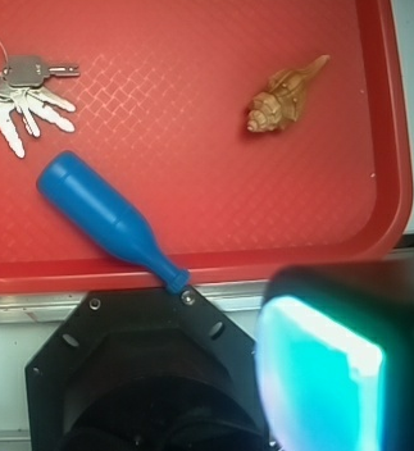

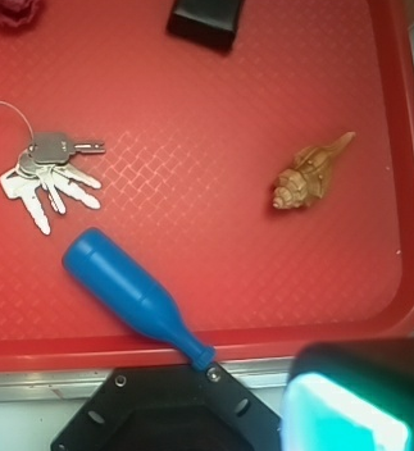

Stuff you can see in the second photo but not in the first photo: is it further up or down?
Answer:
up
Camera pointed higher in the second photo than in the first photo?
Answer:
yes
